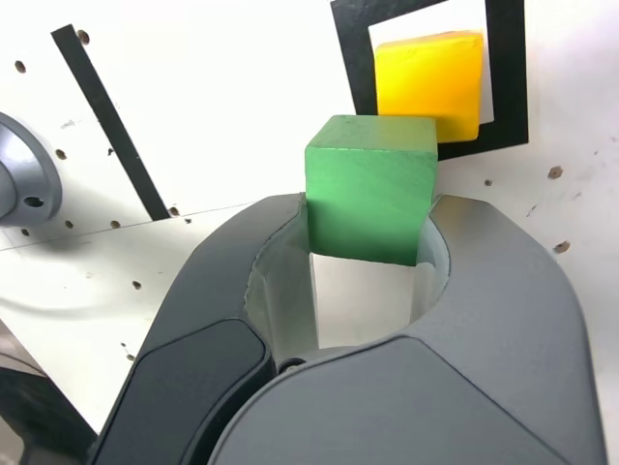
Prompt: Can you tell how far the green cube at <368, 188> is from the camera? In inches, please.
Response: 4.2 in.

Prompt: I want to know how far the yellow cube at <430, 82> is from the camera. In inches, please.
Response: 5.8 in.

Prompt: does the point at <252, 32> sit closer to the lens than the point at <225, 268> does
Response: No.

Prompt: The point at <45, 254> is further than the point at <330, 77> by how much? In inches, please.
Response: 5.5 in.

